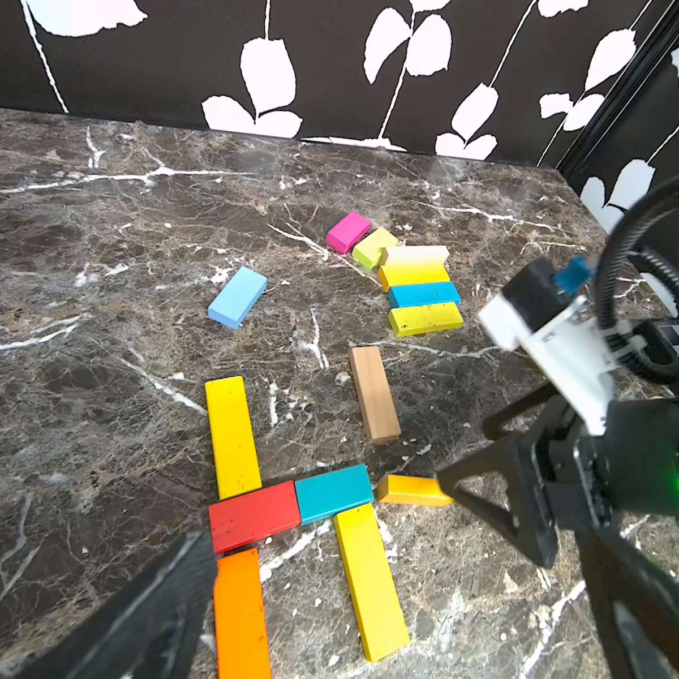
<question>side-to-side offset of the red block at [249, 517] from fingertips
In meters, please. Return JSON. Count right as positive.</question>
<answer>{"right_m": -0.103}</answer>
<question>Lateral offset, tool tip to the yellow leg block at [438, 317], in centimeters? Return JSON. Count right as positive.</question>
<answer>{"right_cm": 5.4}</answer>
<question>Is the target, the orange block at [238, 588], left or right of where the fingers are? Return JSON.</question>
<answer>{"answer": "left"}</answer>
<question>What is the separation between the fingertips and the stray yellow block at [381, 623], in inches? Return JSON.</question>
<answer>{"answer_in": 8.7}</answer>
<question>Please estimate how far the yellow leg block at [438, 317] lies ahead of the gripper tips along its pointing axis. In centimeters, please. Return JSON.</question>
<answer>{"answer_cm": 34.4}</answer>
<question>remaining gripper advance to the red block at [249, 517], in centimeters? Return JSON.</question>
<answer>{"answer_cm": 12.5}</answer>
